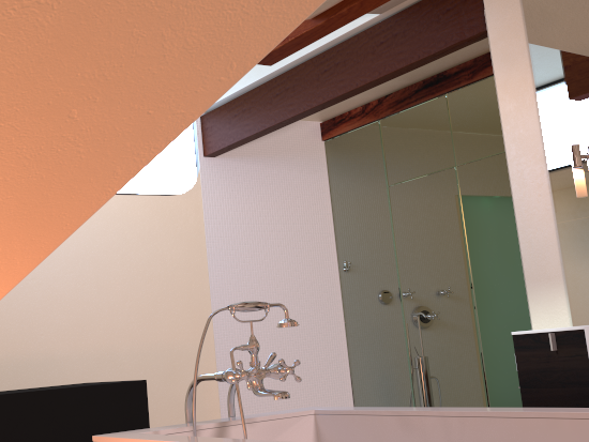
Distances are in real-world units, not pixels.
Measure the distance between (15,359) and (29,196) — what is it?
4.18m

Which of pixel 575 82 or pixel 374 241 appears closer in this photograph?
pixel 575 82

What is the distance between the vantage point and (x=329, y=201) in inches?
276

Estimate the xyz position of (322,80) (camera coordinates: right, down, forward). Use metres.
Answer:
(0.16, -0.79, 5.33)

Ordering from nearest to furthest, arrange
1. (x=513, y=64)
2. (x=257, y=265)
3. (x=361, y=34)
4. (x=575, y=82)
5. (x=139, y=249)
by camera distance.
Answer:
(x=575, y=82) → (x=513, y=64) → (x=361, y=34) → (x=139, y=249) → (x=257, y=265)

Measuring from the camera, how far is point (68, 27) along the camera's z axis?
1.37 meters

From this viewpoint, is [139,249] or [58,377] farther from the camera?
[139,249]

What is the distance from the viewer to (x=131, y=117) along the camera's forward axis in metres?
1.57

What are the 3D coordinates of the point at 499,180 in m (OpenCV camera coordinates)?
(1.21, -0.24, 5.58)

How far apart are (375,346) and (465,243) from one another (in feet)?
3.79

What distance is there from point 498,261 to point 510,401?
0.82 meters

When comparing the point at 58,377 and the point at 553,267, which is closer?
the point at 553,267

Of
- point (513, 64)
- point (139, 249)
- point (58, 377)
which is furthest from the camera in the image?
point (139, 249)

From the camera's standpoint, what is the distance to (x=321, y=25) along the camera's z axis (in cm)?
353

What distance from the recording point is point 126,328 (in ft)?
19.6

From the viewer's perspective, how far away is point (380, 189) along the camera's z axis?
21.4 feet

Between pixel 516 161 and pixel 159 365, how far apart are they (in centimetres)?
292

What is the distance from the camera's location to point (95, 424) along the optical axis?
4.61 metres

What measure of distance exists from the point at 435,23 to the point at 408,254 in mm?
2086

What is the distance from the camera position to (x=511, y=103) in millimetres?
4107

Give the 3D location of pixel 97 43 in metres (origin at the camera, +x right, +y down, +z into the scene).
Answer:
(-0.29, -0.27, 1.42)

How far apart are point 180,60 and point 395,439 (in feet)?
5.42

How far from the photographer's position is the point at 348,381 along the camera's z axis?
681 centimetres
